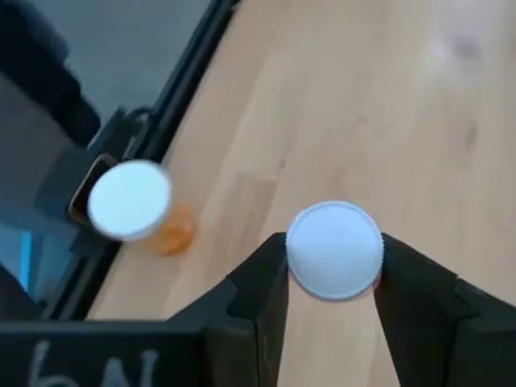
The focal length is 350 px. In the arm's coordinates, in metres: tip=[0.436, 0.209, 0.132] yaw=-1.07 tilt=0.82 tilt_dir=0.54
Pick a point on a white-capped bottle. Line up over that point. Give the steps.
White-capped bottle: at (334, 247)
Where the gripper would land: (327, 249)
Gap right in the image: about 0.001 m
Gap up in the image: about -0.005 m
Image right, in the arm's axes = (cos(yaw), sin(yaw)) = (cos(-1.07), sin(-1.07)) = (0.480, -0.877)
Image up, in the arm's axes = (-sin(yaw), cos(yaw)) = (0.877, 0.480)
Move = gap right * image right + gap up * image up = 0.001 * (0.480, -0.877) + (-0.005) * (0.877, 0.480) = (-0.004, -0.003) m
New position = tip + move = (0.436, 0.209) + (-0.004, -0.003) = (0.432, 0.206) m
Distance to move = sqrt((-0.004)^2 + (-0.003)^2) = 0.005 m
Lined up already (within 0.02 m)? 0.005 < 0.02, so yes
